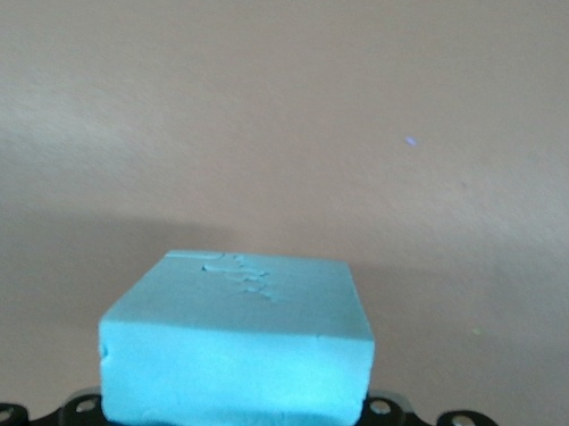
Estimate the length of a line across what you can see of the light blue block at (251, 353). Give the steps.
Real size: about 6.1 cm
Edge pixels: (100, 339), (371, 365)
Size in the image = sqrt((371 - 100)^2 + (365 - 339)^2) = 272 px
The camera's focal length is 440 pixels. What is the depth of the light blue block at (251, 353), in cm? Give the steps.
Distance from the camera = focal length * real size / size in the image = 440 * 6.1 / 272 = 9.9 cm
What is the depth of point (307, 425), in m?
0.102
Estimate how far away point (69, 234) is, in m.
0.252
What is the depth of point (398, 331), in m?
0.254
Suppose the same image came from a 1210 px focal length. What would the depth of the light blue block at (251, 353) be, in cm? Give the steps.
Distance from the camera = focal length * real size / size in the image = 1210 * 6.1 / 272 = 27.1 cm
